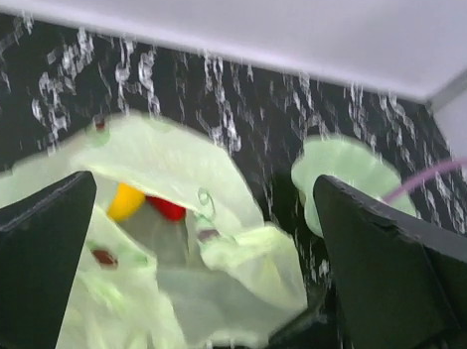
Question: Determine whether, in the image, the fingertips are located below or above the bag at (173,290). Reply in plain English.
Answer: In the image, the fingertips are above the bag at (173,290).

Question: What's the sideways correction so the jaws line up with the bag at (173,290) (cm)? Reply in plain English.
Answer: Lining my fingers up with the bag at (173,290) takes a sideways move of 4.3cm to the left.

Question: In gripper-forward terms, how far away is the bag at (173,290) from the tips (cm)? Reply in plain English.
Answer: Ignoring sideways offset, the bag at (173,290) is ahead of the fingertips along the gripper's axis by 7.7cm.

